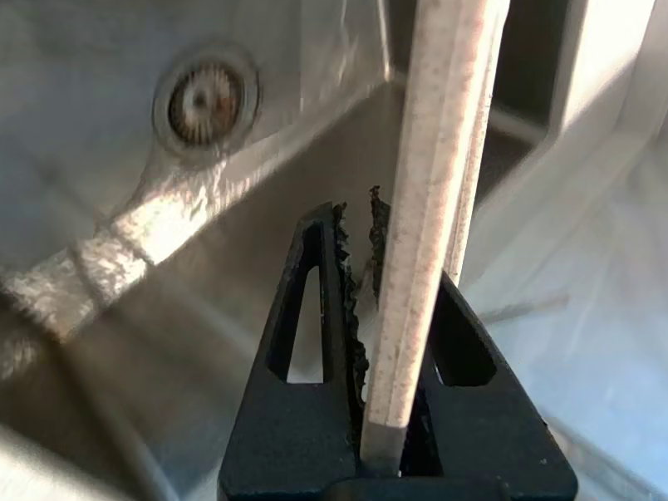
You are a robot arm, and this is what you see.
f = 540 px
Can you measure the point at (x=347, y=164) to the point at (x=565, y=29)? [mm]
236 mm
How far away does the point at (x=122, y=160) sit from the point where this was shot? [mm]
445 mm
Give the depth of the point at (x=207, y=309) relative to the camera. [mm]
488 mm
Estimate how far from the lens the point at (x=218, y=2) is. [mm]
437 mm
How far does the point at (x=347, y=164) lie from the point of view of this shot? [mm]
571 mm
